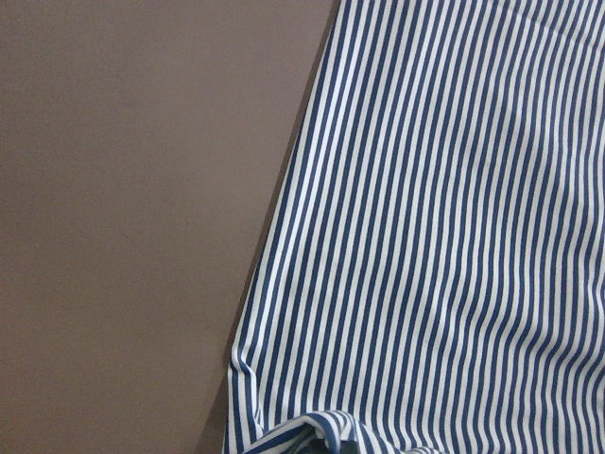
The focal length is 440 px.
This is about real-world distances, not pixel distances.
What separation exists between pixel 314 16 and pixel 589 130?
17.9cm

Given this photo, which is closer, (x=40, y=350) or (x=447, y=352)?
(x=40, y=350)

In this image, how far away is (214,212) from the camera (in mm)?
227

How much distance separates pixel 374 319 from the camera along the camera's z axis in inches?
9.22

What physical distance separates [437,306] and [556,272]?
8.0 centimetres

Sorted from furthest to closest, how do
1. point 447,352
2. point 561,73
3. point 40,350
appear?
1. point 561,73
2. point 447,352
3. point 40,350

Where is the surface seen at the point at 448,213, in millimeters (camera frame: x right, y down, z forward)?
(82, -9, 247)

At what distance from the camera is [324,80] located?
0.240 metres

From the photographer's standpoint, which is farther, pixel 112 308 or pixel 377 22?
pixel 377 22

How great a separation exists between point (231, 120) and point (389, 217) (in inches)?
3.92

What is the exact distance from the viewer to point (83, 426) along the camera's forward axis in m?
0.212

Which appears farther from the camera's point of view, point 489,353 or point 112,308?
point 489,353

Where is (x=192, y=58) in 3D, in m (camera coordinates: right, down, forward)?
(-0.058, -0.091, 0.232)

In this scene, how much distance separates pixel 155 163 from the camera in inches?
8.88

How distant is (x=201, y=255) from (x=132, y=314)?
44 millimetres

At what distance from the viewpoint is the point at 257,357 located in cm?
22.4

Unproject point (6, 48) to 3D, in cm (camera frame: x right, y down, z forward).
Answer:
(-15.0, -9.1, 22.0)

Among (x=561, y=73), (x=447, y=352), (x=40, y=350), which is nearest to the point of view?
(x=40, y=350)

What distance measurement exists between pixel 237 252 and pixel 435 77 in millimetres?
149

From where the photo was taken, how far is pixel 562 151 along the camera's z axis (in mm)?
261

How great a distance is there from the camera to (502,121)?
0.255 m

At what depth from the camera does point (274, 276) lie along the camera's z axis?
0.228 metres
